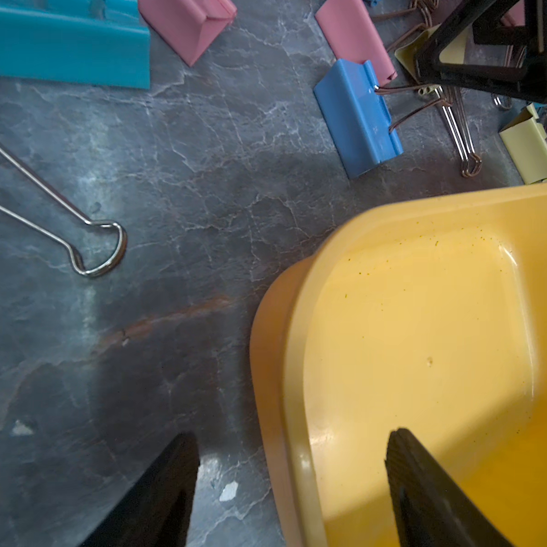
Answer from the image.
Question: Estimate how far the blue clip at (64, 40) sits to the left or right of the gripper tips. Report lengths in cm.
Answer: Just about 7.7 centimetres left.

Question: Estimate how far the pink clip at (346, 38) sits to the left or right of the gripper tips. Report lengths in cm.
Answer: Just about 3.0 centimetres right.

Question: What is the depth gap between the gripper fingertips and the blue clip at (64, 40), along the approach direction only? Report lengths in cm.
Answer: Something like 6.3 centimetres.

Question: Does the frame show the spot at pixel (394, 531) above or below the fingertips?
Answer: The spot at pixel (394, 531) appears below the fingertips in the frame.

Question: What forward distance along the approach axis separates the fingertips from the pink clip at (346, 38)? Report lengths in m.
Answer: 0.145 metres or so.

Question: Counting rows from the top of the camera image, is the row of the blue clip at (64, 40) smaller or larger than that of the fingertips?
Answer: The row number is smaller for the blue clip at (64, 40).

